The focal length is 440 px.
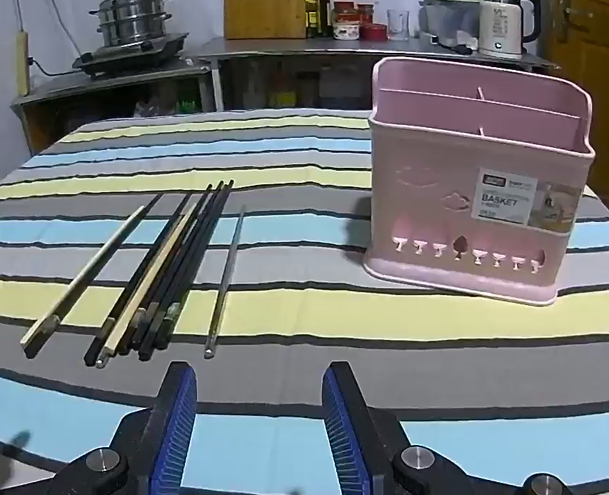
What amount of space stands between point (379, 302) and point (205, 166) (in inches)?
11.52

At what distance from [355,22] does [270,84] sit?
0.404 metres

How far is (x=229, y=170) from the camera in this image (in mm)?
477

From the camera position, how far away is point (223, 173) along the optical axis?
469 millimetres

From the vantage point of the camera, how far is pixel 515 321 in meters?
0.260

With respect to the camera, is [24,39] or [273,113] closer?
[273,113]

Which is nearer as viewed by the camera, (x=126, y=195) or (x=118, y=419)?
(x=118, y=419)

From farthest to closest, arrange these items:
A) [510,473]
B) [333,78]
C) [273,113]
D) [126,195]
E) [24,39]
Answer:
[333,78]
[24,39]
[273,113]
[126,195]
[510,473]

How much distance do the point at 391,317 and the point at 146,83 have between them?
140.1cm

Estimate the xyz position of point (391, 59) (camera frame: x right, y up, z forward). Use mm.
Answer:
(69, 142, 309)

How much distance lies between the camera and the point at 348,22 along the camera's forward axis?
57.62 inches

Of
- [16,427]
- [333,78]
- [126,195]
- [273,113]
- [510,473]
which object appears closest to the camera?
[510,473]

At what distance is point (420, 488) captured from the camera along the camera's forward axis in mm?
70

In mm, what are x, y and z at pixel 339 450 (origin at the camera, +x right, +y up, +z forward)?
(9, -46, 94)

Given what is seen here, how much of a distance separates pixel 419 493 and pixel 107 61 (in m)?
1.483

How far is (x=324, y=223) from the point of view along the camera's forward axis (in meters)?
0.370

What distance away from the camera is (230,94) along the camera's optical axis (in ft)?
4.766

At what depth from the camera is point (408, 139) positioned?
0.254 m

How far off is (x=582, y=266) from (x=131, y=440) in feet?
1.131

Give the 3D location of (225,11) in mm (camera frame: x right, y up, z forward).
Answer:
(-283, 922, 1516)

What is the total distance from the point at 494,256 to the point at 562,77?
1.412m

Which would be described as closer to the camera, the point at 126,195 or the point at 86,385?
the point at 86,385

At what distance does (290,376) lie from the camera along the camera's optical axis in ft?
0.755
